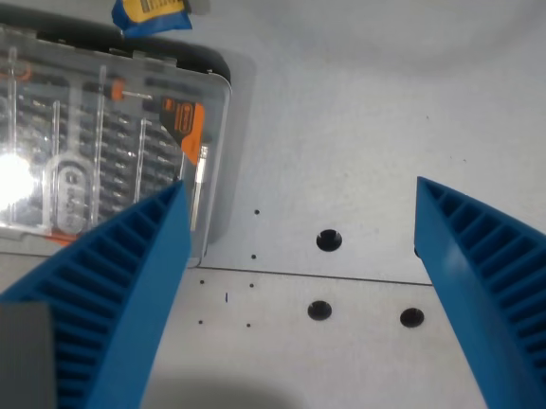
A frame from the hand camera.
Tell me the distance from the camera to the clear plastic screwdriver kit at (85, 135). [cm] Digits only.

34.8

